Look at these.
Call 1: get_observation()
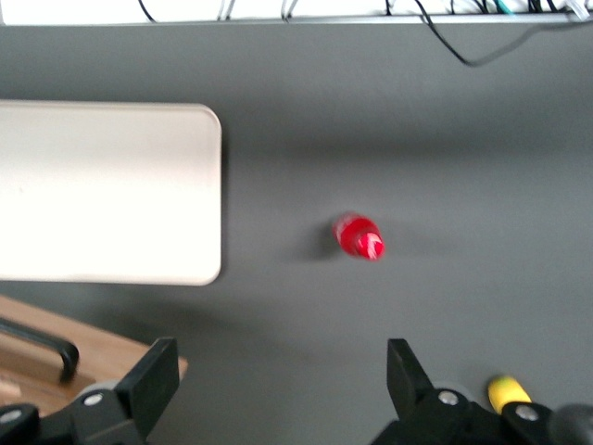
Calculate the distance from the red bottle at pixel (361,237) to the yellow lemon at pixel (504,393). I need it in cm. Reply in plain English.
~39.7 cm
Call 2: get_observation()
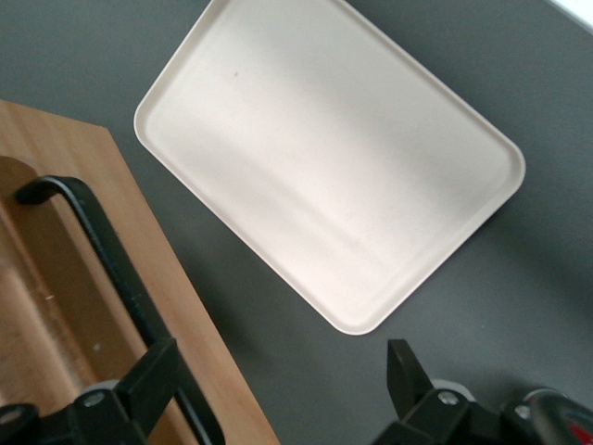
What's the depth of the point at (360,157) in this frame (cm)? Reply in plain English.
It's roughly 40.2 cm from the lens.
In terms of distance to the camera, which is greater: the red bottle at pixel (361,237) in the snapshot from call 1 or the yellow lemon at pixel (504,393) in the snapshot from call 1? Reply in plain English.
It would be the yellow lemon.
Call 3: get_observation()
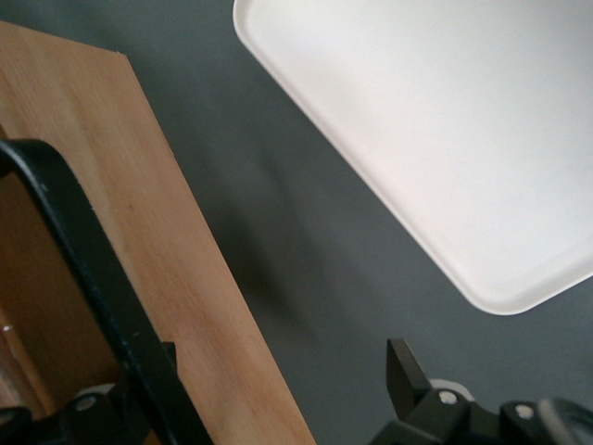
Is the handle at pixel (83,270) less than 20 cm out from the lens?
yes
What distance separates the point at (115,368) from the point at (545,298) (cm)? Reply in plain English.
Around 33.1 cm, point to point.
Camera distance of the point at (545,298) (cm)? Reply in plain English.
That's 30.7 cm.
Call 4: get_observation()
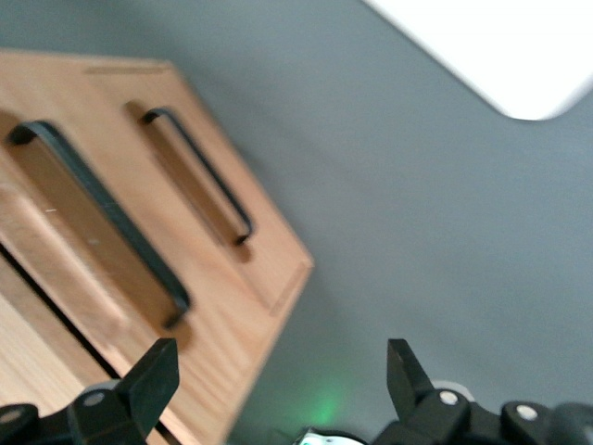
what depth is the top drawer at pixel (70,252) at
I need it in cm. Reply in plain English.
23.0 cm from the camera.
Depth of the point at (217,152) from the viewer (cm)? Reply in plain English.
Roughly 46.8 cm.
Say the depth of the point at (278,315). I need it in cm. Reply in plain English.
Around 40.3 cm.
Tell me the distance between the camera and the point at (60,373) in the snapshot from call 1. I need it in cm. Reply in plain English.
The point at (60,373) in the snapshot from call 1 sits about 31.1 cm away.
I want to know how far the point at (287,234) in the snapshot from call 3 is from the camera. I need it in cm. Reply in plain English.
Roughly 38.8 cm from the viewpoint.
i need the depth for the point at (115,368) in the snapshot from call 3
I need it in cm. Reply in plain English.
The camera is 13.7 cm from the point at (115,368) in the snapshot from call 3.
